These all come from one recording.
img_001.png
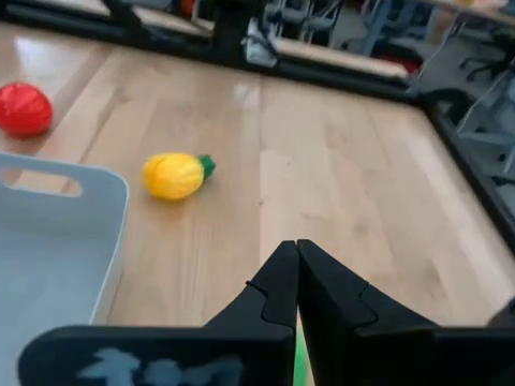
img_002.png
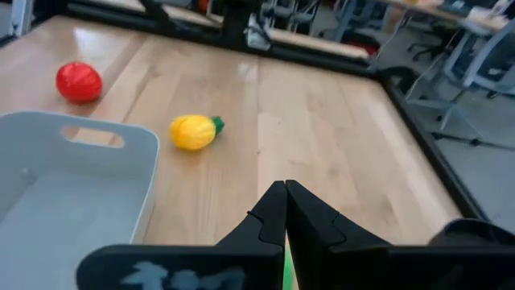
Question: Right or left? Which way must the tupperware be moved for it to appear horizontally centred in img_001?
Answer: Right.

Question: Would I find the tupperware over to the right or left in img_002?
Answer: Left.

